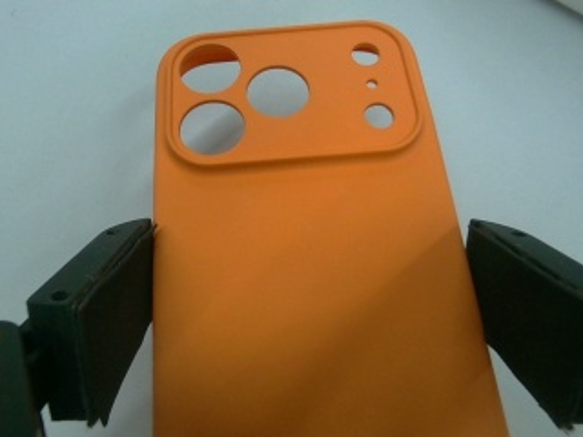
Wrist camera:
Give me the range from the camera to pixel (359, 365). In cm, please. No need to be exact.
8
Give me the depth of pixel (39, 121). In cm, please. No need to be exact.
15
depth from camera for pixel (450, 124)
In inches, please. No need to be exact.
6
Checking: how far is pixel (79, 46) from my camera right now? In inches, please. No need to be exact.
6
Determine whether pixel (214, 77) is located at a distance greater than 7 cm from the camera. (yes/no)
yes
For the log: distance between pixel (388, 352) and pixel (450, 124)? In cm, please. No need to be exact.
11
